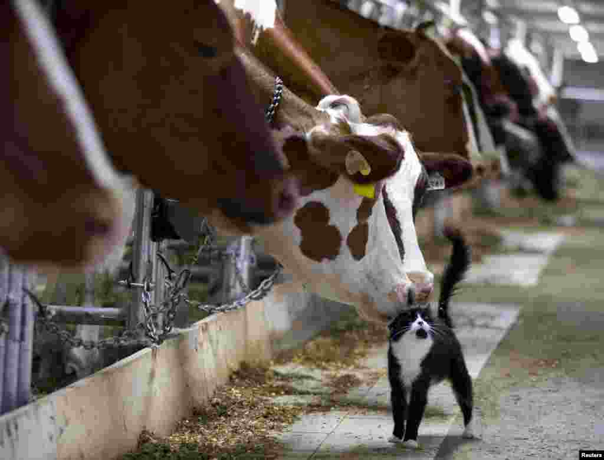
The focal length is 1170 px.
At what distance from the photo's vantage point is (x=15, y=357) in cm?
425

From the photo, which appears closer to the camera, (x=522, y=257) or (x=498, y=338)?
(x=498, y=338)

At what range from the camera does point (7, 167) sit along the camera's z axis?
8.93 ft

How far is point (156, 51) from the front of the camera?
3.21 m

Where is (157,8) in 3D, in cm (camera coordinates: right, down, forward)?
(-40, -61, 322)

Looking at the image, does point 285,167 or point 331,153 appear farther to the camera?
point 331,153

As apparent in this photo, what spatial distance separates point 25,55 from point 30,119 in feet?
0.49

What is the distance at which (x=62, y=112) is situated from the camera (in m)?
2.70

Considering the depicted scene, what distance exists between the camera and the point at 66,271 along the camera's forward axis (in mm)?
2951

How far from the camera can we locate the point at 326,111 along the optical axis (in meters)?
4.75

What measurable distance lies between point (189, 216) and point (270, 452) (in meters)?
1.07

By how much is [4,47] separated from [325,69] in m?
4.70

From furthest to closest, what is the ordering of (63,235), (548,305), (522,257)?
(522,257), (548,305), (63,235)

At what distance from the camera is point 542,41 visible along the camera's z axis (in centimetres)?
2123

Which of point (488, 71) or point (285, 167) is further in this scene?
point (488, 71)

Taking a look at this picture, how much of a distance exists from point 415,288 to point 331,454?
2.75 feet

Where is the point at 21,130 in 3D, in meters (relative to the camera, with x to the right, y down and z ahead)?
(-0.65, -0.23, 2.73)

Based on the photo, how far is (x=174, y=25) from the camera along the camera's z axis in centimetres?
326

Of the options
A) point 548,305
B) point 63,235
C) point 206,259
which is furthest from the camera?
point 548,305

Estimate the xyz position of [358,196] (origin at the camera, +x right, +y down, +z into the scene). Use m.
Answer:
(0.23, -0.14, 4.70)

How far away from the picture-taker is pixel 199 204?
339cm

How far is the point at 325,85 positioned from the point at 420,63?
247cm

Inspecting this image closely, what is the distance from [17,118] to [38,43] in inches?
7.2
